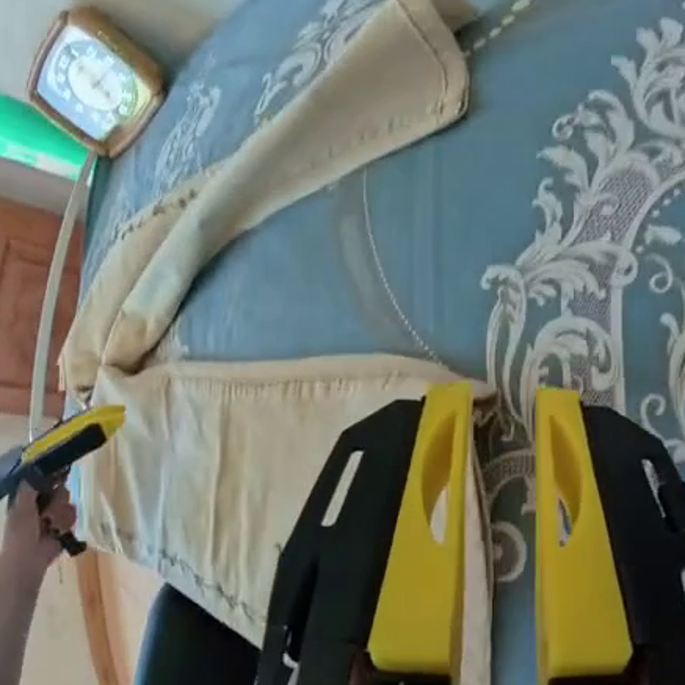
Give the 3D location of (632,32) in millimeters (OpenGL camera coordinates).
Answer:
(176, 231, -225)

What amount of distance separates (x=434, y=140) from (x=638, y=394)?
0.828 ft

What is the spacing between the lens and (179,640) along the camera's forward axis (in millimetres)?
501

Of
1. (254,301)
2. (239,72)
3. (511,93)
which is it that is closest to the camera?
(511,93)

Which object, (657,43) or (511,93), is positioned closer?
(657,43)

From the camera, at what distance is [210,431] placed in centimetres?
49.3

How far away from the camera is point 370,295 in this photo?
0.348 m

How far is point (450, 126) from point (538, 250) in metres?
0.144

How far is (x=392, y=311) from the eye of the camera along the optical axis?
327 millimetres

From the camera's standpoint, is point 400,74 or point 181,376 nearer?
point 400,74

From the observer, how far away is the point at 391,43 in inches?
12.04

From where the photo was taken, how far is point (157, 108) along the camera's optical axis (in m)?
1.098

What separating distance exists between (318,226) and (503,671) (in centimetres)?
38.9

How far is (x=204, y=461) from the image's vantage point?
1.619 feet

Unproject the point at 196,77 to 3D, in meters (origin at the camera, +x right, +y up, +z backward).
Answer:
(-0.363, 0.580, -0.915)

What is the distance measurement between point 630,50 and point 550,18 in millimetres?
88

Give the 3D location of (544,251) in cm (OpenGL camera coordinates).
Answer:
(11.7, 5.8, -24.4)

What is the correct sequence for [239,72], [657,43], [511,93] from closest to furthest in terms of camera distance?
[657,43], [511,93], [239,72]

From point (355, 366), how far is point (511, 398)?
133 millimetres

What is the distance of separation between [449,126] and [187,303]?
17.18 inches

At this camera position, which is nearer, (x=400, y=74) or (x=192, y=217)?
(x=400, y=74)

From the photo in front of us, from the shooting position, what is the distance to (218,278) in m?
0.562

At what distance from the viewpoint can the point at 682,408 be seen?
0.548 feet
